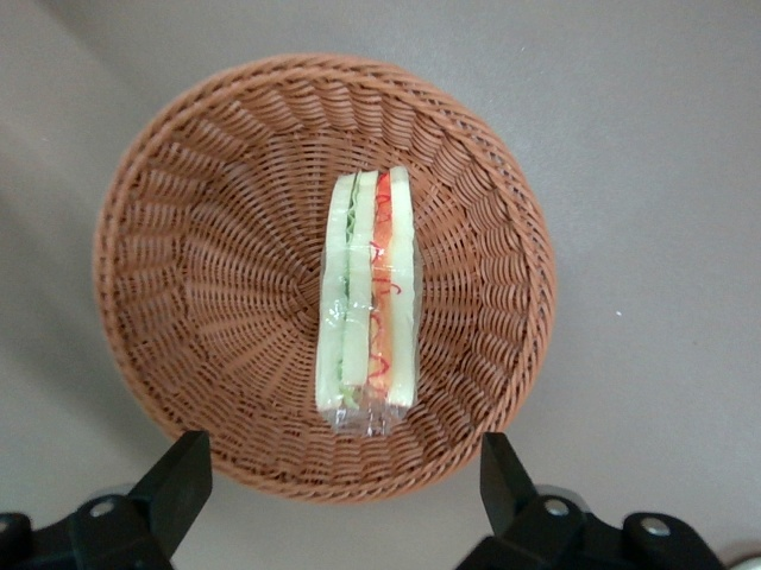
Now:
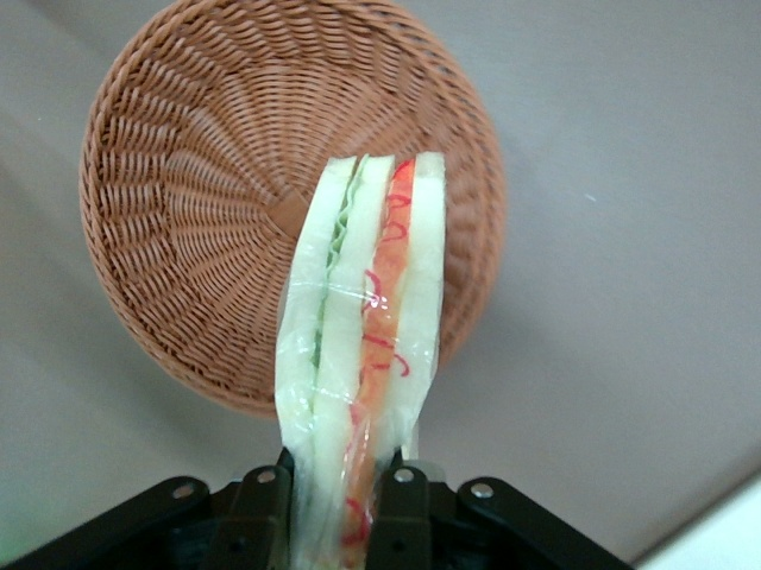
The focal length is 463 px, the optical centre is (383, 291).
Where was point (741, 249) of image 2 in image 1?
[743, 379]
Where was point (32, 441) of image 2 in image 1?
out of view
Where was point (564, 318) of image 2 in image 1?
[573, 419]
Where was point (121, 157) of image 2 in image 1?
[145, 209]
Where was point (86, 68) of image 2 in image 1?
[108, 95]
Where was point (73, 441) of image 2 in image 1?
[36, 479]
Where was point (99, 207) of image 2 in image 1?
[114, 262]
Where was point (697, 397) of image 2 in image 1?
[680, 502]
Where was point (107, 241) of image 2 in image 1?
[118, 298]
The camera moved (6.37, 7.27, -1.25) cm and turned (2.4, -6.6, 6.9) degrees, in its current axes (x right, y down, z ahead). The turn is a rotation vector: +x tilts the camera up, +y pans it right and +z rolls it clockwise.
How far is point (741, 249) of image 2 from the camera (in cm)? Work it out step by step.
In image 1: (743, 379)
Lens distortion: small
Without the rotation = (743, 379) rotated by (-2.4, 6.6, -6.9) degrees = (851, 357)
Shift in x = 851 - 741 = 110 px
Pixels from centre = 851 - 383 = 468 px
Depth = (focal length · move right - pixels from centre · move ahead) / shift = (463 · 6.37 - 468 · (-1.25)) / 110 = (2949.31 - (-585)) / 110 = 3534.31 / 110 = 32.1 cm
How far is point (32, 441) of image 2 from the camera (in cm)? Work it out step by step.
In image 1: out of view, so can't triangulate
Depth ≈ 44.9 cm
